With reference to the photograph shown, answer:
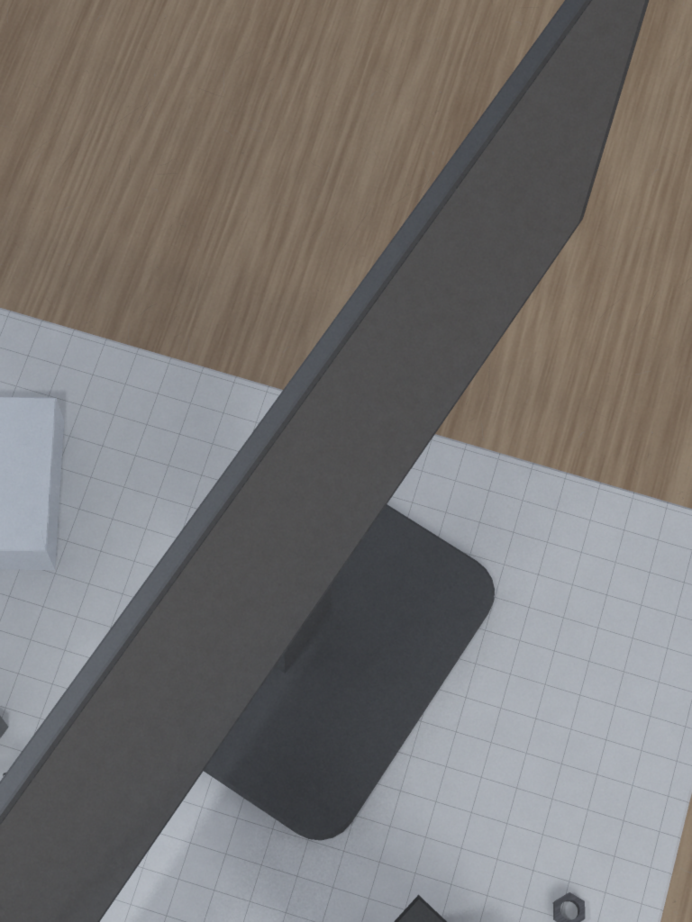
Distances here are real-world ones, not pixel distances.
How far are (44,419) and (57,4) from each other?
1.026m

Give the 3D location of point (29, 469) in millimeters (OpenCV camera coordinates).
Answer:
(-211, 6, 1272)

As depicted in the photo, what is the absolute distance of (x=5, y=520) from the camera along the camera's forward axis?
126.0cm

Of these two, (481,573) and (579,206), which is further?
(481,573)

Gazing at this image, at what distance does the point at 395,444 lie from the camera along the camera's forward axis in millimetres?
1074

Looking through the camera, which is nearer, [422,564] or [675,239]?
[422,564]

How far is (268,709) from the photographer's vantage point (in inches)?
49.51

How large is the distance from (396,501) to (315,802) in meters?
0.217

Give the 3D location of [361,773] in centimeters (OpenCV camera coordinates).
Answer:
(1.0, 20.5, 124.4)

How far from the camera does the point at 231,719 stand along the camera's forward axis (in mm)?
1103

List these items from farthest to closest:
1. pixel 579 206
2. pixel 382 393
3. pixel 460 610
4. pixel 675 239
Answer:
pixel 675 239
pixel 460 610
pixel 579 206
pixel 382 393

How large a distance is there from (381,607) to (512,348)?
0.809 metres

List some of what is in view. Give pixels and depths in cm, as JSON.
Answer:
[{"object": "monitor", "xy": [314, 522], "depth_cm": 98.5}]

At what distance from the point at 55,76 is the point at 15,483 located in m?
0.990

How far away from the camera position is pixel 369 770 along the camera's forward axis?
1.245m

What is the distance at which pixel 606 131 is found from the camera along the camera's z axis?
1.129 meters

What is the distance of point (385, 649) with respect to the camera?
1272 millimetres

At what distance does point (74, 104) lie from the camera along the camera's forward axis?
83.97 inches
